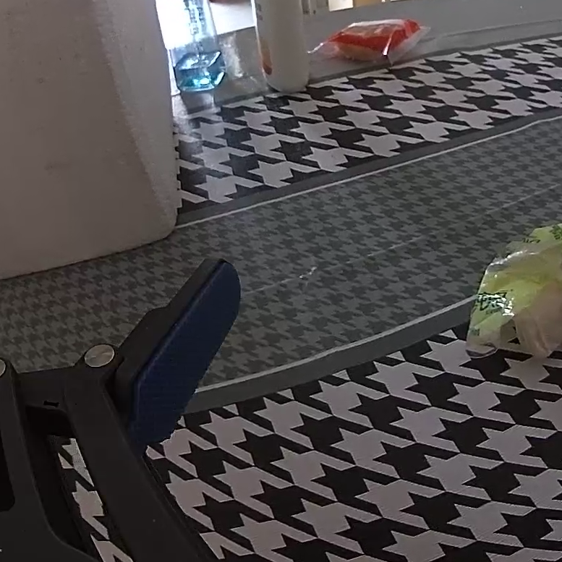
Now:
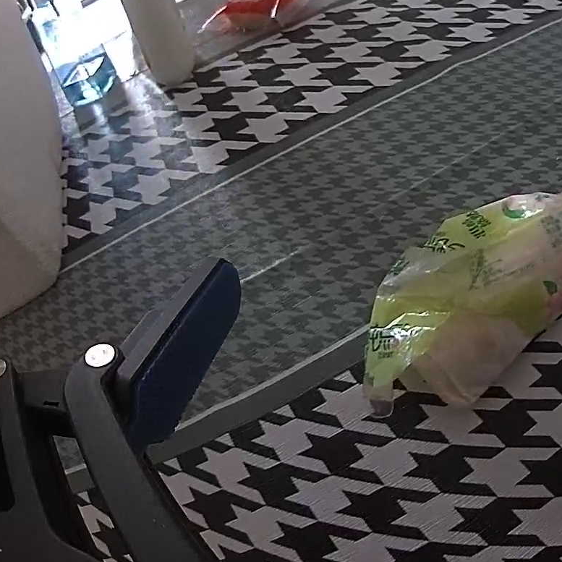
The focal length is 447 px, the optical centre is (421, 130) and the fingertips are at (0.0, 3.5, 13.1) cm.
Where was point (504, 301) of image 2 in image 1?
out of view
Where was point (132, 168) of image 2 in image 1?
[251, 154]
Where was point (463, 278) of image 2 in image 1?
[557, 259]
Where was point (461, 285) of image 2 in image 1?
[554, 264]
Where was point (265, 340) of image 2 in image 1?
[382, 302]
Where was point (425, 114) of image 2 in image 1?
[513, 155]
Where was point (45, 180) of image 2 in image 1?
[167, 146]
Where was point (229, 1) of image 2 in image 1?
[341, 32]
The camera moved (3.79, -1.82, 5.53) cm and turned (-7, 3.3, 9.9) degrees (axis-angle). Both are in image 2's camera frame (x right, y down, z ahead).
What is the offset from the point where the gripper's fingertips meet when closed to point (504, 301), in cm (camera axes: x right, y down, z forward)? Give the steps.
In image 1: out of view, so can't triangulate
Estimated depth: about 11.7 cm
Right of the camera: about 2.3 cm
Down from the camera: about 4.8 cm
Offset = (right, down, depth) - fingertips = (2.3, 4.8, 11.7) - (0.0, 3.5, 13.1) = (2.3, 1.3, -1.4) cm
Between the fingers? maybe
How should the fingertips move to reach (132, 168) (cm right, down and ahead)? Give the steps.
In image 1: (251, 154)
Lens distortion: too large to triangulate
Estimated depth: about 20.9 cm
Right of the camera: about -16.1 cm
Down from the camera: about 2.1 cm
Offset = (right, down, depth) - fingertips = (-16.1, 2.1, 20.9) - (0.0, 3.5, 13.1) = (-16.1, -1.4, 7.8) cm
Between the fingers? no
